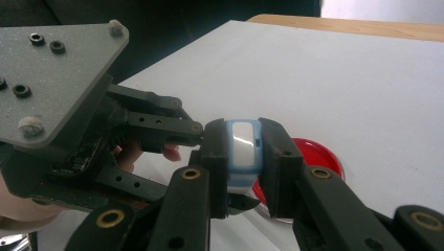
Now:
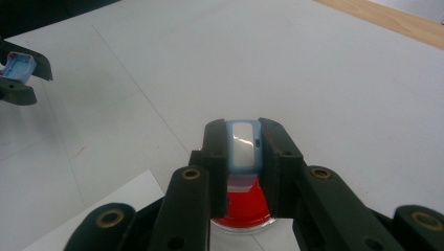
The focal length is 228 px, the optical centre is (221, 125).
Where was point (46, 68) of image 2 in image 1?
moved
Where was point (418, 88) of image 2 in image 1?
[437, 76]
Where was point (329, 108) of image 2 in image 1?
[358, 108]
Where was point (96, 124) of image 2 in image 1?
[158, 158]
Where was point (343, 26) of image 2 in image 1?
[351, 43]
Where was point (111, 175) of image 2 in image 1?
hidden
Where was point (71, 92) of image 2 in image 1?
hidden
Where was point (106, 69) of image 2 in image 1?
hidden
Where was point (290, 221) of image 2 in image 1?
hidden
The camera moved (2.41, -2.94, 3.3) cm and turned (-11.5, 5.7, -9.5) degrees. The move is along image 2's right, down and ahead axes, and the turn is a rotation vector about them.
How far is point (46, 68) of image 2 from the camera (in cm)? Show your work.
Same point in image 1: it moved, so can't triangulate
Depth ≈ 19.4 cm
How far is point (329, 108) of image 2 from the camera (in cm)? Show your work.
Same point in image 1: (358, 108)
Lens distortion: small
With the camera's turn undone = (358, 108) rotated by (11.5, -5.7, 9.5) degrees = (336, 84)
Parallax in y = 84 - 108 = -24 px
Pixels from centre = 84 - 125 = -41 px
Depth = (focal length × move down - pixels from centre × move ahead) / parallax = (228 × (-2.94) - (-41) × 3.3) / (-24) = (-670.32 - (-135.3)) / (-24) = -535.02 / (-24) = 22.3 cm
